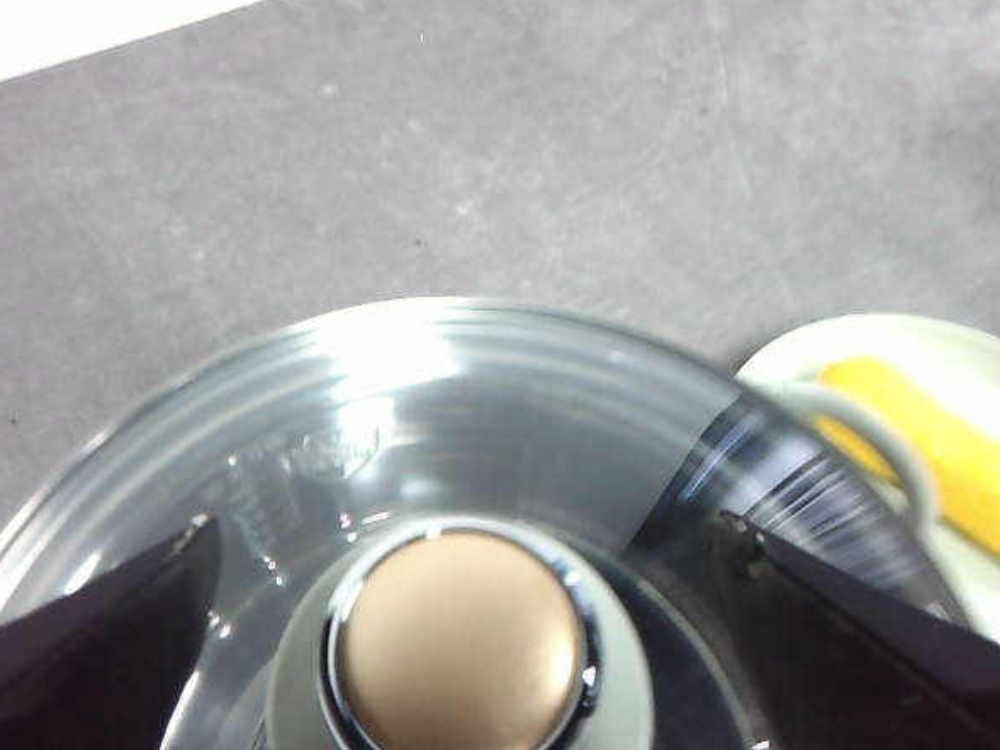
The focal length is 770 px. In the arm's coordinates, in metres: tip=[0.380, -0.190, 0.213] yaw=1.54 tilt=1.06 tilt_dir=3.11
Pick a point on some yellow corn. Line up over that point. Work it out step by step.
Yellow corn: at (960, 455)
Spot straight below the gripper: (468, 542)
Gap right in the picture ≈ 0.205 m
Gap up in the picture ≈ 0.120 m
Picture right, in the arm's axes = (cos(yaw), sin(yaw)) = (cos(1.54), sin(1.54)) = (0.031, 1.000)
Picture up, in the arm's axes = (-sin(yaw), cos(yaw)) = (-1.000, 0.031)
Move = gap right × picture right + gap up × picture up = 0.205 × (0.031, 1.000) + 0.120 × (-1.000, 0.031) = (-0.114, 0.209) m
Goal = tip + move = (0.380, -0.190) + (-0.114, 0.209) = (0.266, 0.019) m
Length of the move = √((-0.114)² + 0.209²) = 0.238 m
Lined up before moving (within 0.02 m)? 0.238 ≥ 0.02, so no
